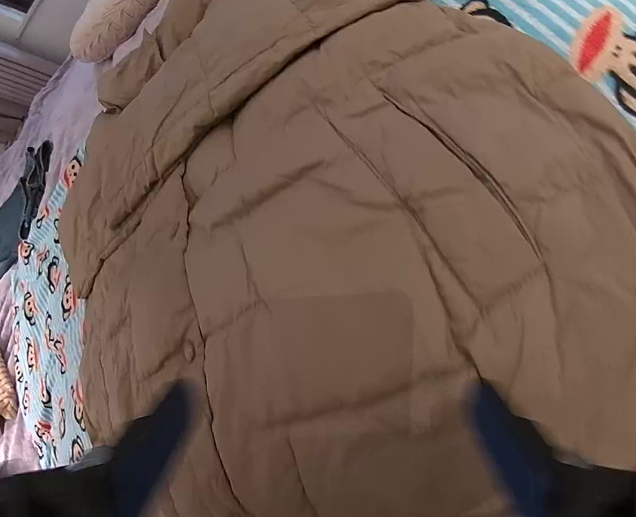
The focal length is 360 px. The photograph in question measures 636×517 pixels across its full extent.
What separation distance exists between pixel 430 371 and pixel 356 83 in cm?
16.8

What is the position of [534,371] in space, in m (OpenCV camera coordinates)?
(0.087, 0.044, 0.119)

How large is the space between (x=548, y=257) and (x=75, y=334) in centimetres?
59.4

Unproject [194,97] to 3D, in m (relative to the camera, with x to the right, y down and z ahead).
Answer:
(-0.107, -0.141, 0.273)

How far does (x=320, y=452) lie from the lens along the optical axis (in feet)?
0.510

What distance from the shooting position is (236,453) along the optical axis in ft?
0.583

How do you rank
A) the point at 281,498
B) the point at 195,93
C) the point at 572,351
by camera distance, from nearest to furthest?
1. the point at 572,351
2. the point at 281,498
3. the point at 195,93

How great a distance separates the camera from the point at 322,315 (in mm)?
172

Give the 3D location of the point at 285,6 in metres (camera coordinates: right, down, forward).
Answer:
(-0.028, -0.207, 0.237)

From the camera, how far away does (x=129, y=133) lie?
13.12 inches

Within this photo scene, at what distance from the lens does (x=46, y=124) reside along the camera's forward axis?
0.941 meters

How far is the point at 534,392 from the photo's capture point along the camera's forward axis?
117 mm

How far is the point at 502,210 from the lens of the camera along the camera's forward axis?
0.454 feet

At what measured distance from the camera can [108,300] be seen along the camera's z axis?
1.078ft

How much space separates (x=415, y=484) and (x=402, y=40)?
0.813ft

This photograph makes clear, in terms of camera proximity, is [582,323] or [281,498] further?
[281,498]

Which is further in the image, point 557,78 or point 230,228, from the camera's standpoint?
point 230,228

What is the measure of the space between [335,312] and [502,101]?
136 millimetres

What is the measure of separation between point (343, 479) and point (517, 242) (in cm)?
13.6

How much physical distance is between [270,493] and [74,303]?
484 millimetres

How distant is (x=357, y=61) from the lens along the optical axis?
20.2cm

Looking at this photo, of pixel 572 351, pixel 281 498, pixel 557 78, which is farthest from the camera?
pixel 281 498

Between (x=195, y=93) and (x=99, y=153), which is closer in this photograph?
(x=195, y=93)
